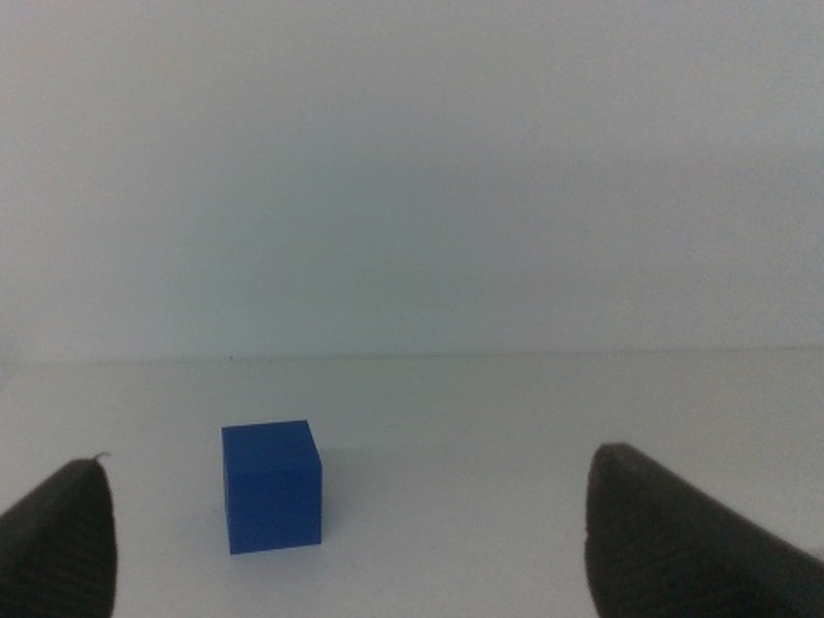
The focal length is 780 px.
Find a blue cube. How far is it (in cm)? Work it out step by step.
Location: (268, 452)
Edge pixels: (267, 425), (279, 548)
Apparent span = √((279 − 267)² + (548 − 425)²) = 124 px
Real span ≈ 6.7 cm
Distance = focal length × real span ÷ apparent span = 780 × 6.7 ÷ 124 = 42.1 cm
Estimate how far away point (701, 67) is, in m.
0.582
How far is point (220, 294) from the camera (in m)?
0.631
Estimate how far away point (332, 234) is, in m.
0.616
